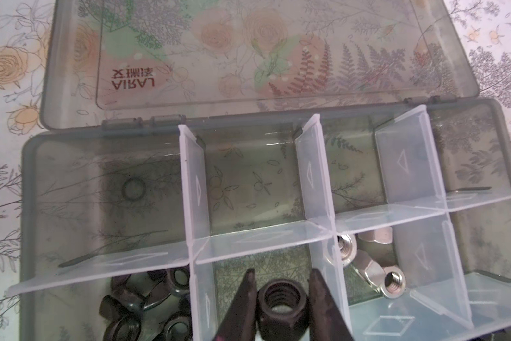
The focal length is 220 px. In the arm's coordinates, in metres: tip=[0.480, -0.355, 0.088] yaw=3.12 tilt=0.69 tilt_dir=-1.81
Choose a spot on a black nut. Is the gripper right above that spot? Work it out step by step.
Black nut: at (281, 325)
Where the gripper would land: (282, 282)
Error right in the picture ~ -0.004 m
Error up in the picture ~ -0.006 m
Picture right, in the arm's axes = (cos(yaw), sin(yaw)) = (cos(3.12), sin(3.12)) = (-1.000, 0.022)
Picture up, in the arm's axes = (-sin(yaw), cos(yaw)) = (-0.022, -1.000)
Move = error right * picture right + error up * picture up = -0.004 * (-1.000, 0.022) + (-0.006) * (-0.022, -1.000) = (0.004, 0.006) m
Goal = tip + move = (0.480, -0.355) + (0.004, 0.006) = (0.484, -0.349) m
Distance to move = sqrt(0.004**2 + 0.006**2) = 0.007 m
Lined up (within 0.02 m)? 0.007 < 0.02, so yes
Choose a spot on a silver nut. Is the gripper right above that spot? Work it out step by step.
Silver nut: at (393, 286)
Where the gripper would land: (282, 282)
Error right in the picture ~ 0.095 m
Error up in the picture ~ -0.025 m
Picture right, in the arm's axes = (cos(yaw), sin(yaw)) = (cos(3.12), sin(3.12)) = (-1.000, 0.022)
Picture up, in the arm's axes = (-sin(yaw), cos(yaw)) = (-0.022, -1.000)
Move = error right * picture right + error up * picture up = 0.095 * (-1.000, 0.022) + (-0.025) * (-0.022, -1.000) = (-0.094, 0.027) m
Goal = tip + move = (0.480, -0.355) + (-0.094, 0.027) = (0.386, -0.328) m
Distance to move = sqrt((-0.094)**2 + 0.027**2) = 0.098 m
Lined up (within 0.02 m)? 0.098 >= 0.02, so no
